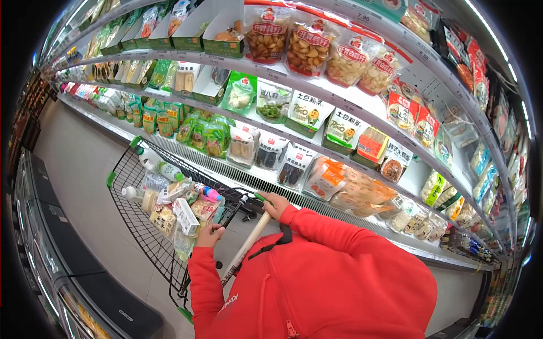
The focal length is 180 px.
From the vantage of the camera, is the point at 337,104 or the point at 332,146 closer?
the point at 337,104

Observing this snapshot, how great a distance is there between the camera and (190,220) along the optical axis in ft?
2.403

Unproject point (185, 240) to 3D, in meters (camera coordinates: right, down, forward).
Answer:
(-0.454, 0.324, 0.776)

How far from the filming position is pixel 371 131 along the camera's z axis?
631 millimetres

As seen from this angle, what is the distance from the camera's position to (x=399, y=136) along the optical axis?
45.3 centimetres

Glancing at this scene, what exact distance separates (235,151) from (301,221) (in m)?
0.666

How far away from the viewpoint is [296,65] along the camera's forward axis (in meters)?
0.406

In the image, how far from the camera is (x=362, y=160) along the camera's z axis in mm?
700

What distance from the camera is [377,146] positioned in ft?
2.152

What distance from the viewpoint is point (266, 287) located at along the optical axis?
0.245 metres

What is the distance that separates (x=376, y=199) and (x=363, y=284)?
0.917m

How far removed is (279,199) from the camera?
1.732 ft

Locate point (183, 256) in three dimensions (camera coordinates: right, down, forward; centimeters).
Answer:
(-45.2, 39.2, 72.3)

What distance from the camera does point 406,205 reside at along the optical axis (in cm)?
88.7

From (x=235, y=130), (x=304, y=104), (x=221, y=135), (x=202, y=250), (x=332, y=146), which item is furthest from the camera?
(x=221, y=135)

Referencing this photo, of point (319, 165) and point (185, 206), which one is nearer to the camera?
point (185, 206)

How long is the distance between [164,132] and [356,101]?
1106 millimetres

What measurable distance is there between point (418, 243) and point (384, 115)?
4.362 feet

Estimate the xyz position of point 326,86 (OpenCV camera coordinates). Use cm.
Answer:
(15.1, -26.3, 44.1)

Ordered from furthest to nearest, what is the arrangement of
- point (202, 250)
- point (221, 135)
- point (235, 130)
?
point (221, 135), point (235, 130), point (202, 250)

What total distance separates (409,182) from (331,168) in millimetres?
453

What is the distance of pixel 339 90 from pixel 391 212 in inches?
35.96

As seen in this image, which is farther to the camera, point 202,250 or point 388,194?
point 388,194
